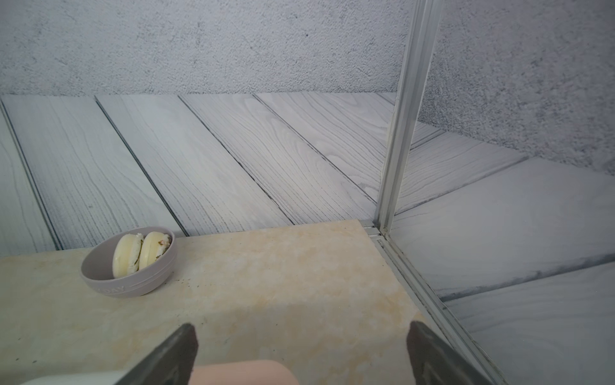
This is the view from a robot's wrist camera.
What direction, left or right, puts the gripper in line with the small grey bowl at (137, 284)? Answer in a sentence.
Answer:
From the hand's current position, the small grey bowl at (137, 284) is to the left.
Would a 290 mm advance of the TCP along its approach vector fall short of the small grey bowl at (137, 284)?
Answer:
No.
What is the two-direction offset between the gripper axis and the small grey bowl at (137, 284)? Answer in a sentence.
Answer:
In the gripper's own frame, pointing the fingers straight at the small grey bowl at (137, 284) calls for a shift of 219 mm left and 126 mm down.
